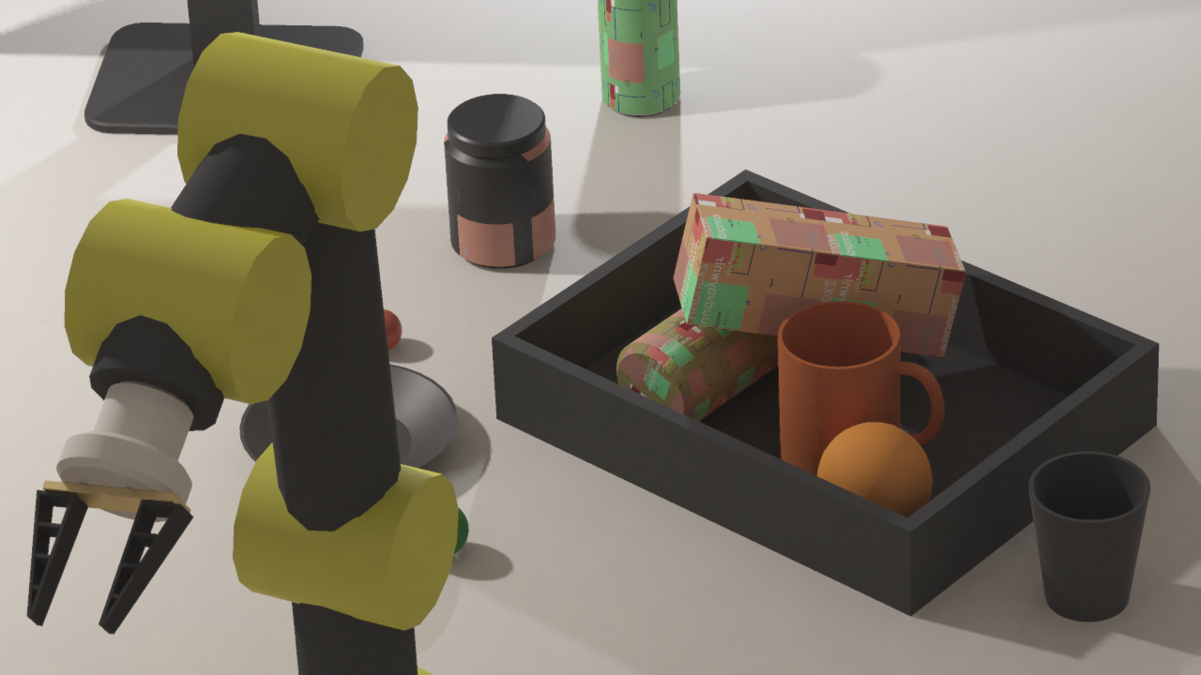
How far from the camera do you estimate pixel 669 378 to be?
3600mm

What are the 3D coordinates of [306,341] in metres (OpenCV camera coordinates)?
(-0.188, 0.003, 3.088)

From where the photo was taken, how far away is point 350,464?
3.15m

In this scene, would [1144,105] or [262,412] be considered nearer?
[262,412]

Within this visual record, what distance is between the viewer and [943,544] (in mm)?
3450

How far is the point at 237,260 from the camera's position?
292.4 centimetres

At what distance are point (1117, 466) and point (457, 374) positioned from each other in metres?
0.56

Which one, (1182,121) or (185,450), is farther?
(1182,121)

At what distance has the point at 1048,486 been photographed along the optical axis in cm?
343.9

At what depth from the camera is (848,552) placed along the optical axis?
346.5cm

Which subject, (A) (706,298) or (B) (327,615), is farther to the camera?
(A) (706,298)

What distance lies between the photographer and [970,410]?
365.4cm

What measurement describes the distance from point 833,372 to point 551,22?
2.439 ft

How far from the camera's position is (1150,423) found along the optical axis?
3.62 metres

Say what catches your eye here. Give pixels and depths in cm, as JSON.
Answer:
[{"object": "box", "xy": [814, 263], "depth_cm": 357.8}, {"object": "jar", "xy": [499, 181], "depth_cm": 379.4}]

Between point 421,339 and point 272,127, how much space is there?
79.4cm

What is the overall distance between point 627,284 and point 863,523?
0.37 m

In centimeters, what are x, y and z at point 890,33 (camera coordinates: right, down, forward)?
(24.9, -26.1, 412.7)
